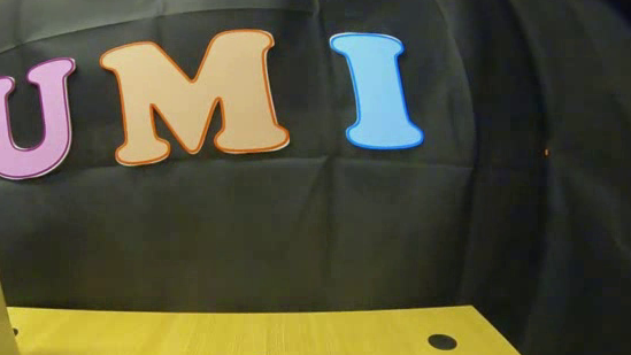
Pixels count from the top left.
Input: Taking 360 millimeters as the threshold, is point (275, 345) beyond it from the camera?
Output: Yes
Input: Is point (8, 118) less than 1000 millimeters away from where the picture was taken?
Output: Yes
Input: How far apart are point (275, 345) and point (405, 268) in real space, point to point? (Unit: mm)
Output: 356
